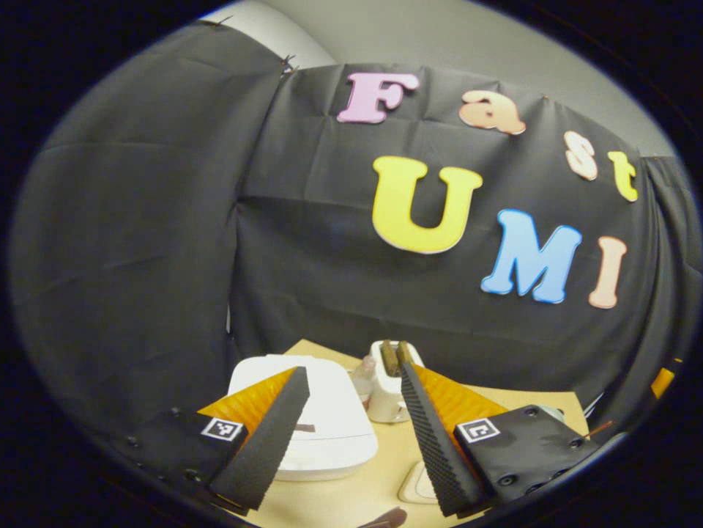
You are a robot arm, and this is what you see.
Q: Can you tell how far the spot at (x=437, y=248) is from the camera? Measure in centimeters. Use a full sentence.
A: The range from the camera to the spot at (x=437, y=248) is 55.3 centimeters.
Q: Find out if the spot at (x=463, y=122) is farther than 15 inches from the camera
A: Yep.
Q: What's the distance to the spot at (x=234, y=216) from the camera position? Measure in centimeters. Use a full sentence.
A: From where the picture was taken, the spot at (x=234, y=216) is about 71.9 centimeters away.
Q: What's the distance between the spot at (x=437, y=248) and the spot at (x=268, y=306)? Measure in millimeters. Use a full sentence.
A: A string stretched from the spot at (x=437, y=248) to the spot at (x=268, y=306) would measure 544 millimeters.
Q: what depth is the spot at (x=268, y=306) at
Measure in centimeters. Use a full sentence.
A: The spot at (x=268, y=306) lies at roughly 70.9 centimeters from the camera.
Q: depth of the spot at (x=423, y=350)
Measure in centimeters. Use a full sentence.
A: The distance from the camera to the spot at (x=423, y=350) is 60.7 centimeters.
